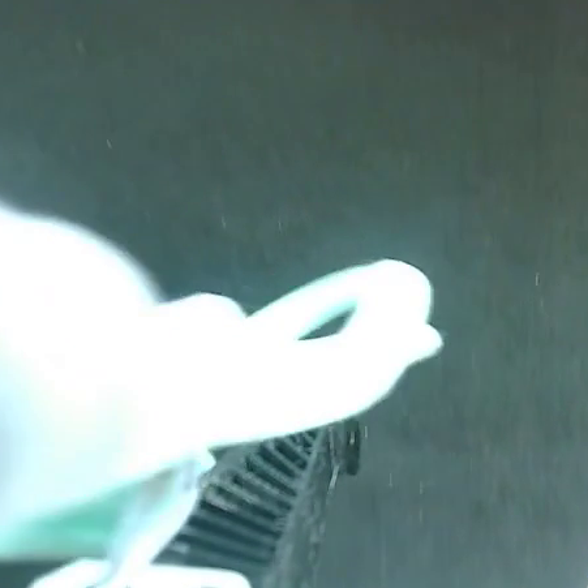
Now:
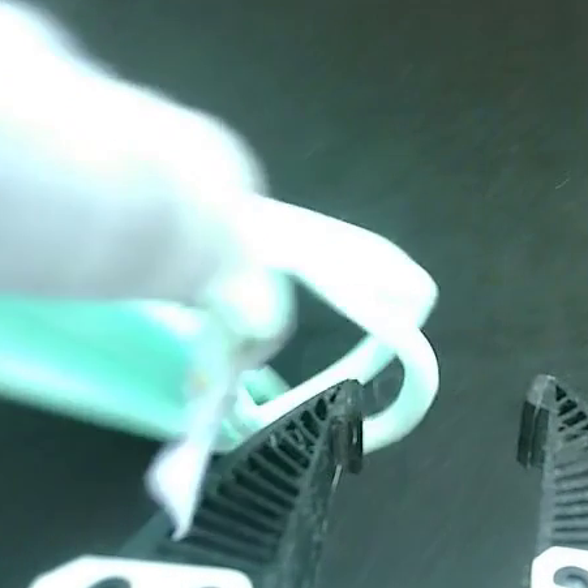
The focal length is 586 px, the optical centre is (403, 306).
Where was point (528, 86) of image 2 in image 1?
[508, 193]
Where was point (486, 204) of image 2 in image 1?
[460, 306]
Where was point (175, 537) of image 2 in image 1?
on the gripper
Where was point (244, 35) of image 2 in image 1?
[227, 113]
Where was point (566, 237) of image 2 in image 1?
[538, 348]
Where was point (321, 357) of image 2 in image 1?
hidden
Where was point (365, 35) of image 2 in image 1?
[351, 127]
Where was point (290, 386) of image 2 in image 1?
hidden
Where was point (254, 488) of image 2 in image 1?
on the gripper
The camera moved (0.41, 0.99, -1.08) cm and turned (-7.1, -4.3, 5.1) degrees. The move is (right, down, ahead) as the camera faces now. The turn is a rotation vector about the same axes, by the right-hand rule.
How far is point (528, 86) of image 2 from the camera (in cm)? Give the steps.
Match in image 1: (508, 193)
Lens distortion: small
With the camera's turn undone = (508, 193) rotated by (7.1, 4.3, -5.1) degrees = (544, 101)
Parallax in x = 544 - 528 = 16 px
Pixels from centre = 544 - 403 = 141 px
Depth = (focal length × move right - pixels from centre × move ahead) / parallax = (586 × 0.41 - 141 × (-1.08)) / 16 = (240.26 - (-152.28)) / 16 = 392.54 / 16 = 24.5 cm
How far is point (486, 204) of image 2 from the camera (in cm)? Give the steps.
Match in image 1: (460, 306)
Lens distortion: small
With the camera's turn undone = (460, 306) rotated by (7.1, 4.3, -5.1) degrees = (502, 226)
Parallax in y = 226 - 204 = 22 px
Pixels from centre = 226 - 306 = -80 px
Depth = (focal length × move down - pixels from centre × move ahead) / parallax = (586 × 0.99 - (-80) × (-1.08)) / 22 = (580.14 - 86.4) / 22 = 493.74 / 22 = 22.4 cm
